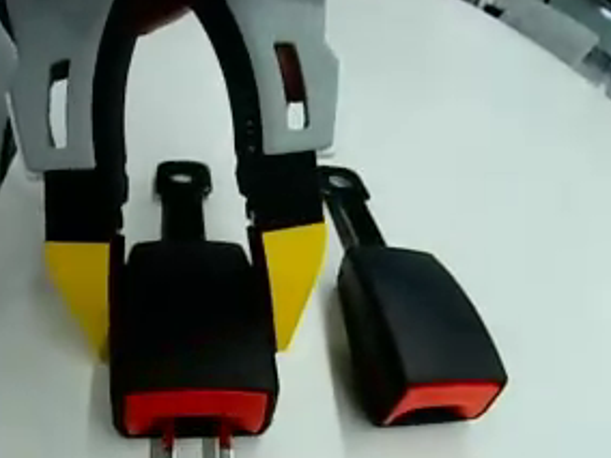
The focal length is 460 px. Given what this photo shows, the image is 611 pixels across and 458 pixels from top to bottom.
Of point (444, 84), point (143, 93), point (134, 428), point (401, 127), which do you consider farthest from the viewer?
point (444, 84)

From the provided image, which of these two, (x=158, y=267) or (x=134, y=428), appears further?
(x=158, y=267)

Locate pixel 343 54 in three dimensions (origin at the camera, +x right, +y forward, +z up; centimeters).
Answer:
(5.1, 49.5, 19.9)

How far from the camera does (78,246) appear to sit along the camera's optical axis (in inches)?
5.23

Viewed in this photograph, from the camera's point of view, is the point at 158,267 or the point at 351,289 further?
the point at 351,289

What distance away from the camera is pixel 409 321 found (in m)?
0.162

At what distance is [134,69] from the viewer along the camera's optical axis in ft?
1.196

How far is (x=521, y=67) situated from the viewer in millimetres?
787

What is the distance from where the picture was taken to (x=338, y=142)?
31.8 centimetres

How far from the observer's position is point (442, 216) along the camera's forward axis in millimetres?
282

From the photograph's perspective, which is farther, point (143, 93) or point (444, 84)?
point (444, 84)

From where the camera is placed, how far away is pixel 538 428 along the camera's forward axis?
0.181 metres

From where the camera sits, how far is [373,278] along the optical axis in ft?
0.588

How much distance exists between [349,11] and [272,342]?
70.8cm

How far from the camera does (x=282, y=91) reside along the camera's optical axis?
0.140 metres

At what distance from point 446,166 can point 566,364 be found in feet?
0.552

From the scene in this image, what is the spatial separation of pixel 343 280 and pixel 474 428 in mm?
84

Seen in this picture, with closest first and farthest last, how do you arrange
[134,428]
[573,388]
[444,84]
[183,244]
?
1. [134,428]
2. [183,244]
3. [573,388]
4. [444,84]

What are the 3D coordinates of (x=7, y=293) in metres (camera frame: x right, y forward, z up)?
(-0.126, 0.164, -0.022)

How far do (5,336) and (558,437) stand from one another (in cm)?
25.3

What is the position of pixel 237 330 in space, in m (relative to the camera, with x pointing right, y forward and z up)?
(-0.022, 0.142, -0.032)

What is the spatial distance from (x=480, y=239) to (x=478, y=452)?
144 millimetres

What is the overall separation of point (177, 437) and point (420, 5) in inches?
44.28
